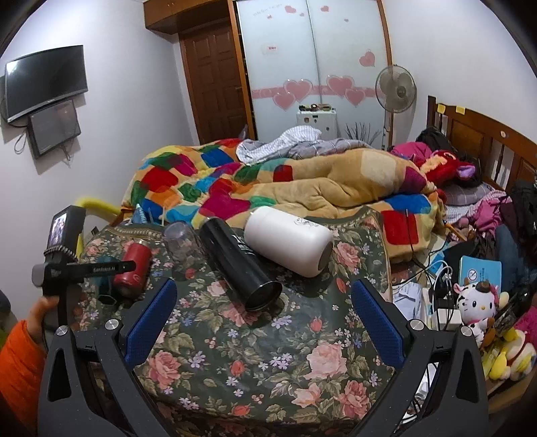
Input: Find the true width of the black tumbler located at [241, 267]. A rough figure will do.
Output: roughly 6 cm
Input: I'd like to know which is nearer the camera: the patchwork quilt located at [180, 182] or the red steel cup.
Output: the red steel cup
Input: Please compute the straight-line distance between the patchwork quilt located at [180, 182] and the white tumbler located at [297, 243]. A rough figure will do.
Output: roughly 72 cm
